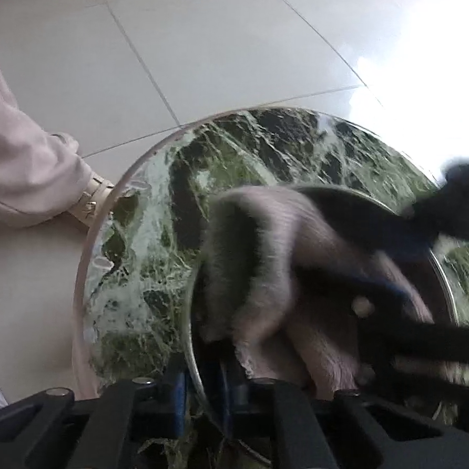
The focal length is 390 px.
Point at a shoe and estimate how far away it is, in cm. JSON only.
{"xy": [85, 208], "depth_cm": 68.7}
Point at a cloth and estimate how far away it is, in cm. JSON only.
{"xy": [293, 334], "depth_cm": 16.3}
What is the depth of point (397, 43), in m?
1.070
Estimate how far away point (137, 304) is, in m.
0.201
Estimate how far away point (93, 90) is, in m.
0.833
